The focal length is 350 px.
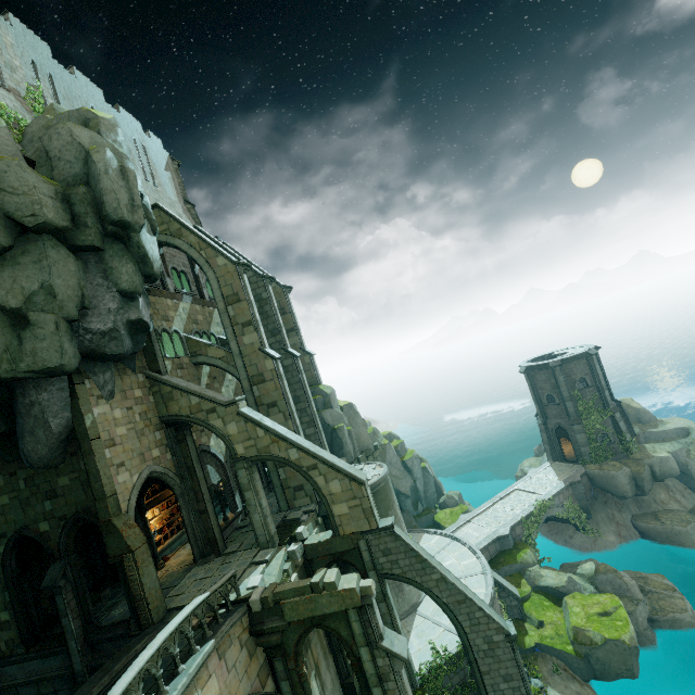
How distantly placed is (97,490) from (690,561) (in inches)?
1546

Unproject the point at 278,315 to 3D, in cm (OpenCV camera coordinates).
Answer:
(-522, -243, 2631)

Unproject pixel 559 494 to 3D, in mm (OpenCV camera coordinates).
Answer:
(17765, 12313, 29078)

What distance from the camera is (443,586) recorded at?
632 inches

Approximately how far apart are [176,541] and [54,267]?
16.7m

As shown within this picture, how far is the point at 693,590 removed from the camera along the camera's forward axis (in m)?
24.4

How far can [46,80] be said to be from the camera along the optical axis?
2025 cm

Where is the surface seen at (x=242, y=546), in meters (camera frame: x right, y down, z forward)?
(-5.47, 10.39, 18.12)

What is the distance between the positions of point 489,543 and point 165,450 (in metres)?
22.8

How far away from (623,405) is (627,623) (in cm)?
2380

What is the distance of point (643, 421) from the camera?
113ft

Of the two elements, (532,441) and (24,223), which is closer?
(24,223)

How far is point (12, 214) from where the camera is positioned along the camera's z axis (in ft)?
42.5

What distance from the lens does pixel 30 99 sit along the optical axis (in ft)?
61.6

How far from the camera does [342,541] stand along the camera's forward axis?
16750 mm

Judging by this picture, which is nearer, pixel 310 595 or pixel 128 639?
pixel 310 595

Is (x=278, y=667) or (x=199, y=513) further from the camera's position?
(x=199, y=513)

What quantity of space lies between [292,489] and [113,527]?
978 centimetres

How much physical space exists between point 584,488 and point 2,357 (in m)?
39.7

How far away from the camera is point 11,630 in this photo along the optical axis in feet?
49.7

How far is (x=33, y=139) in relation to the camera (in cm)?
1636

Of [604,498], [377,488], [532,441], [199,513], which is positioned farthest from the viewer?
[532,441]

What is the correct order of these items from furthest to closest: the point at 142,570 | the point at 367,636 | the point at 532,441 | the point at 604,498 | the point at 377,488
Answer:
1. the point at 532,441
2. the point at 604,498
3. the point at 377,488
4. the point at 142,570
5. the point at 367,636
